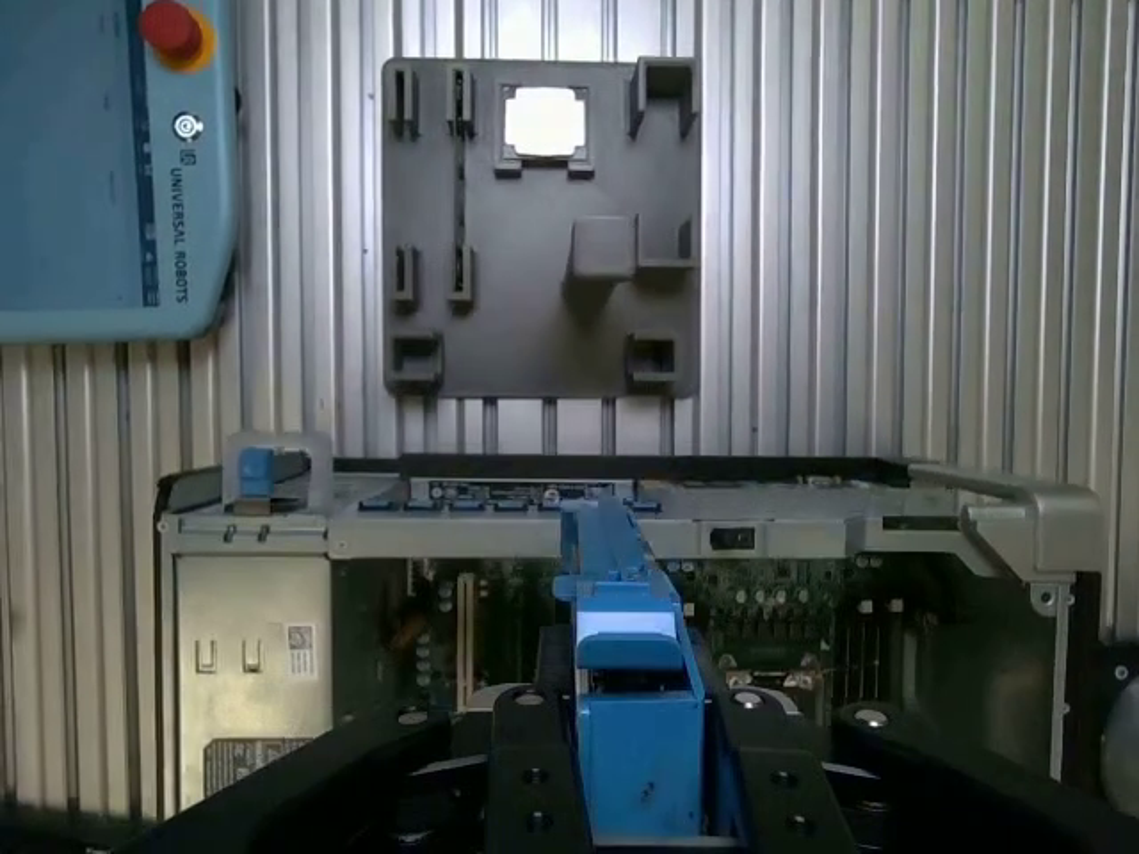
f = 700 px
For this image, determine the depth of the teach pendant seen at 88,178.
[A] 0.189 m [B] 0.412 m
B
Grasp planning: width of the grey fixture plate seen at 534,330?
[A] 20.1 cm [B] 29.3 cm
A
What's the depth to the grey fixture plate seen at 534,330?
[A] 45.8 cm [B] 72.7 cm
A
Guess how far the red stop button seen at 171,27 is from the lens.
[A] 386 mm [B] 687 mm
A
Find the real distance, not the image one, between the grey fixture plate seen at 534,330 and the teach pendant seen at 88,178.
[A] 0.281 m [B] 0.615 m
A
